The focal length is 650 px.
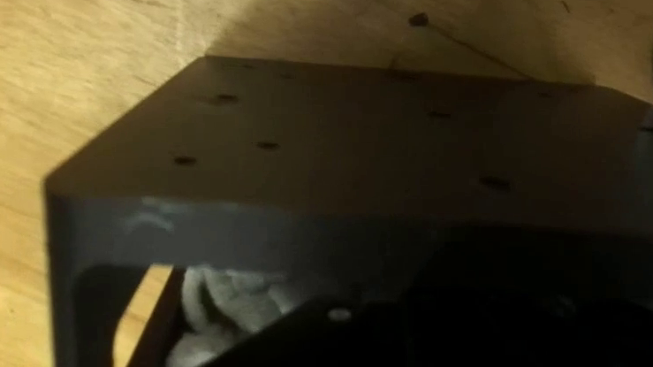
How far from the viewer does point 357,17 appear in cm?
21.1

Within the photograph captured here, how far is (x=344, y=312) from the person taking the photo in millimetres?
117

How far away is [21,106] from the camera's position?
0.720 ft

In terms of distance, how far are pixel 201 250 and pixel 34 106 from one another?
160 mm

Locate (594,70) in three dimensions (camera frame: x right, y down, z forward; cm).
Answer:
(8.9, -3.8, 21.7)

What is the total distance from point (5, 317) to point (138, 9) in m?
0.129

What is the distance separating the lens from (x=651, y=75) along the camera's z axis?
218mm

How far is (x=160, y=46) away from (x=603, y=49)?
0.146m

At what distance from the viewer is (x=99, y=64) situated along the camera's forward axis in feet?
0.706

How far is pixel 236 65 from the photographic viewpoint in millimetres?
202

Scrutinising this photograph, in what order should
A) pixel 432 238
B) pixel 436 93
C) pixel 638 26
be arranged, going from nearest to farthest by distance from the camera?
pixel 432 238
pixel 436 93
pixel 638 26

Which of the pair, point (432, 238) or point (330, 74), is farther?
point (330, 74)

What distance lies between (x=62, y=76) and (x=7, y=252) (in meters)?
0.071

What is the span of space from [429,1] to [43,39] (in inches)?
5.00

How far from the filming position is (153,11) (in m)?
0.210

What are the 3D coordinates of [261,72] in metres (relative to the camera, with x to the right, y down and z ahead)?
(-0.020, -0.034, 0.196)

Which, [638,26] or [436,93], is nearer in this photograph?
[436,93]

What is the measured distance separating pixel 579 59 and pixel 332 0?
0.274 ft

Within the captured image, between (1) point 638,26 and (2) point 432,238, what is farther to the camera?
(1) point 638,26

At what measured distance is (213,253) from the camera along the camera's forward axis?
0.087 meters

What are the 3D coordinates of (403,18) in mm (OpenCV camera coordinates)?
(25, -54, 211)

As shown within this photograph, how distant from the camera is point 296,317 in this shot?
11.9 centimetres

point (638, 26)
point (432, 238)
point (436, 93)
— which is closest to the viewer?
point (432, 238)
